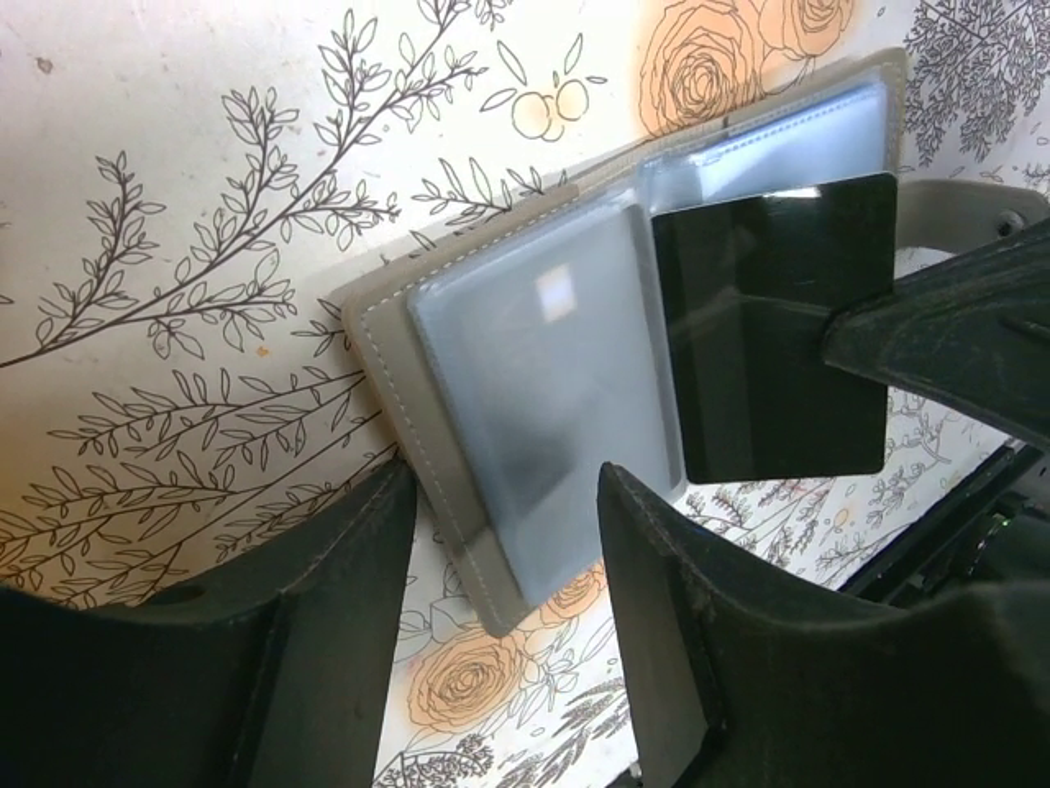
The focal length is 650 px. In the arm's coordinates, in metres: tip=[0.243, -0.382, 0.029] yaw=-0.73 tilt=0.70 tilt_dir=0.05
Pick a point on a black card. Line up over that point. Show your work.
Black card: pixel (757, 270)
Going straight down, the gripper lands at: (498, 472)
Gap right in the picture ~ 0.065 m
Gap up in the picture ~ 0.044 m
Picture right, in the arm's axes = (cos(yaw), sin(yaw)) = (cos(-0.73), sin(-0.73)) = (0.745, -0.667)
Picture up, in the arm's axes = (-sin(yaw), cos(yaw)) = (0.667, 0.745)
Move = gap right * picture right + gap up * picture up = 0.065 * (0.745, -0.667) + 0.044 * (0.667, 0.745) = (0.078, -0.011) m
Target = tip + move = (0.243, -0.382) + (0.078, -0.011) = (0.321, -0.393) m
Length of the move = sqrt(0.078**2 + (-0.011)**2) = 0.079 m
Lined up already (within 0.02 m)? 0.079 >= 0.02, so no
